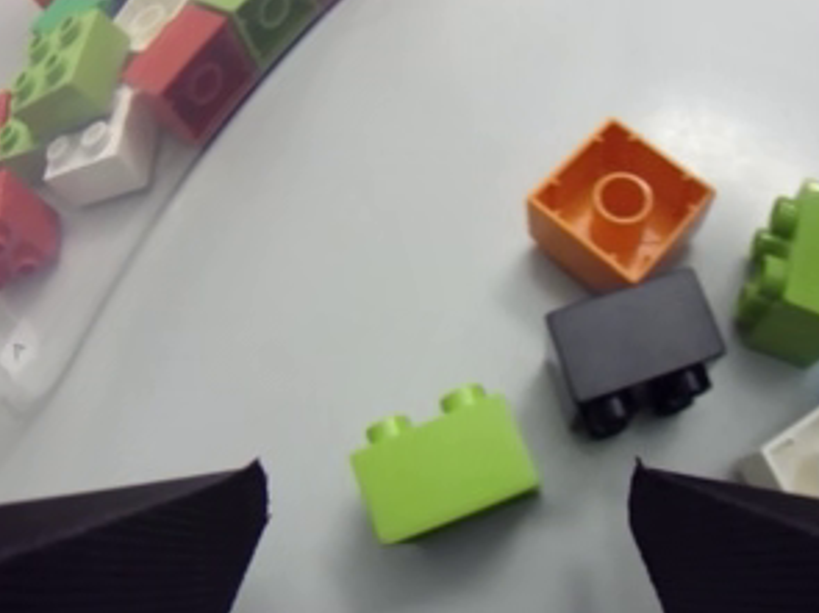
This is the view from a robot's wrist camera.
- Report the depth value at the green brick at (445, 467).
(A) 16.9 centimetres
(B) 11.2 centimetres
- (B)
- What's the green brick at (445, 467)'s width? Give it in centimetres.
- 1.8 centimetres
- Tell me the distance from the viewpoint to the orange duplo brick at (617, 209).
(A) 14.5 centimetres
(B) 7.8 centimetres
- (A)
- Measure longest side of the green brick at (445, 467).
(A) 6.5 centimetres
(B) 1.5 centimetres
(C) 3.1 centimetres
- (C)
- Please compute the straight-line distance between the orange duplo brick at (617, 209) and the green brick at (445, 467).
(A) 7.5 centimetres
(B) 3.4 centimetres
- (A)
